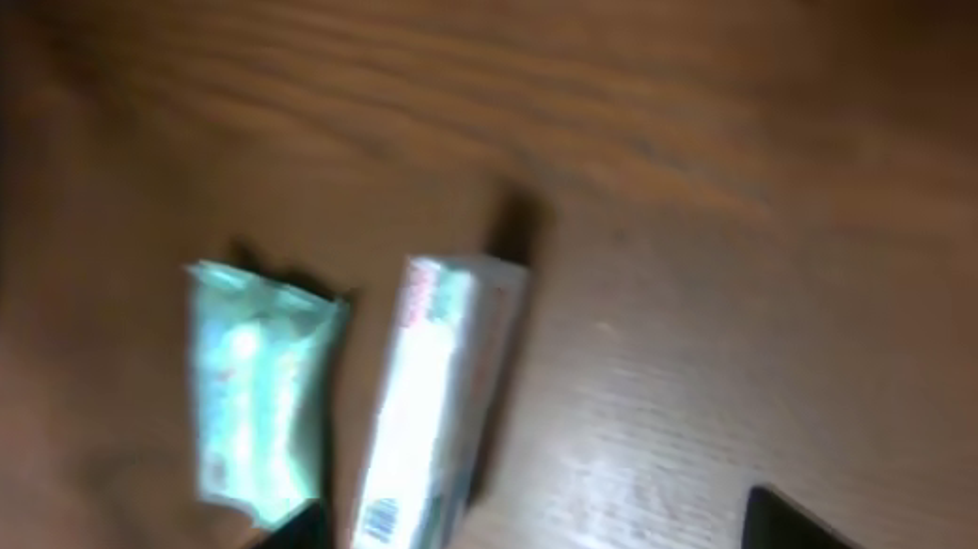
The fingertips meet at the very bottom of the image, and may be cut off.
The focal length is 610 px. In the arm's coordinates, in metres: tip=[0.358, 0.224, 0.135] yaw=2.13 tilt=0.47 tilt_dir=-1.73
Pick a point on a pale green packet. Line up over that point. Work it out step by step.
Pale green packet: pixel (264, 324)
Going straight down, the gripper lands at: (666, 370)
Error right in the image ≈ -0.173 m
Error up in the image ≈ 0.012 m
Image right, in the arm's axes = (cos(yaw), sin(yaw)) = (cos(2.13), sin(2.13)) = (-0.531, 0.848)
Image up, in the arm's axes = (-sin(yaw), cos(yaw)) = (-0.848, -0.531)
Move = error right · image right + error up · image up = -0.173 · (-0.531, 0.848) + 0.012 · (-0.848, -0.531) = (0.082, -0.153) m
Goal = tip + move = (0.358, 0.224) + (0.082, -0.153) = (0.440, 0.071) m
Length of the move = √(0.082² + (-0.153)²) = 0.174 m
Lined up before the move (within 0.02 m)? 0.174 ≥ 0.02, so no
